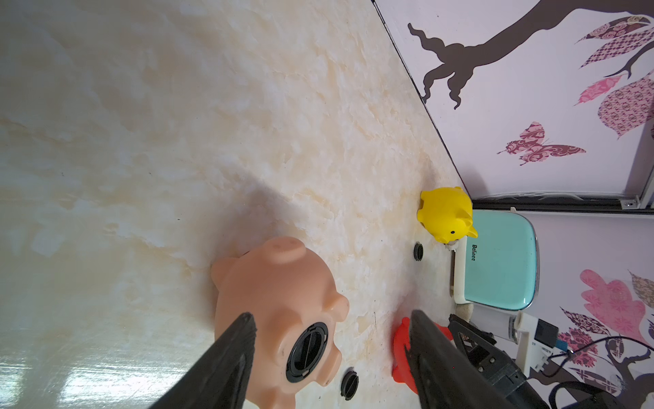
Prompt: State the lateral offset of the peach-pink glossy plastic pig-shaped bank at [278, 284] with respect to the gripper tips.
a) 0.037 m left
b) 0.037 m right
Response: a

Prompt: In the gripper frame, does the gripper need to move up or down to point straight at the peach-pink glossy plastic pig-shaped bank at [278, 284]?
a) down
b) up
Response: a

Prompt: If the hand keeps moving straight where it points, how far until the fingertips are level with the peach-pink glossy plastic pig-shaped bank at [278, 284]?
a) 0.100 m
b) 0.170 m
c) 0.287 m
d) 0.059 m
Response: d

